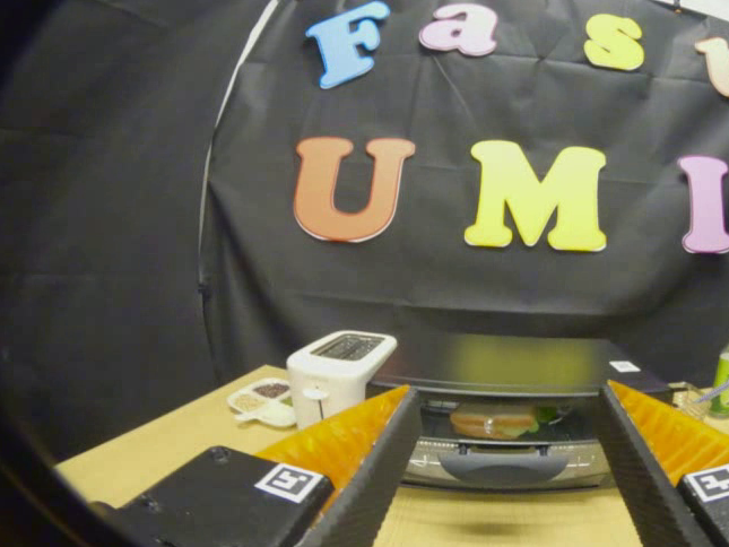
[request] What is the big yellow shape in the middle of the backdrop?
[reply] A letter M
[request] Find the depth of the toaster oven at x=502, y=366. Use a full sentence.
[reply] The range from the camera to the toaster oven at x=502, y=366 is 41.0 cm.
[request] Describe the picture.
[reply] A gripper with orange and black fingers faces kitchen items on a light wooden table, with colourful letters on a black cloth behind.
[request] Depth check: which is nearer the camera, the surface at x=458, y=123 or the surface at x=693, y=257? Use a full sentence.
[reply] Looking at the surface at x=458, y=123 and the surface at x=693, y=257, the camera sits closer to the surface at x=693, y=257.
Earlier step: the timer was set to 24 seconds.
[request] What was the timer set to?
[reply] The timer was set to 24 seconds.
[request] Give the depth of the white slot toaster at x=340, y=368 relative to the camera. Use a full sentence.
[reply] The camera sees the white slot toaster at x=340, y=368 at a depth of 49.7 cm.
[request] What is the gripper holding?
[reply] Nothing that can be seen
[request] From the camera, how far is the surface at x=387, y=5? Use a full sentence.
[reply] Relative to the camera, the surface at x=387, y=5 sits at a depth of 96.1 cm.
